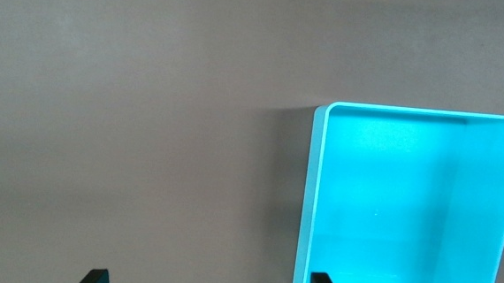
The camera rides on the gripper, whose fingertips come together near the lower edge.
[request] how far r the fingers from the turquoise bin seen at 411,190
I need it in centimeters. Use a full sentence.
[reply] The separation between the fingertips and the turquoise bin seen at 411,190 measures 44.2cm.
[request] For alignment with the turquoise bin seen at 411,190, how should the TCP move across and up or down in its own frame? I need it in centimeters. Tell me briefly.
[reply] Move 27.8cm to the right and 3.5cm down.
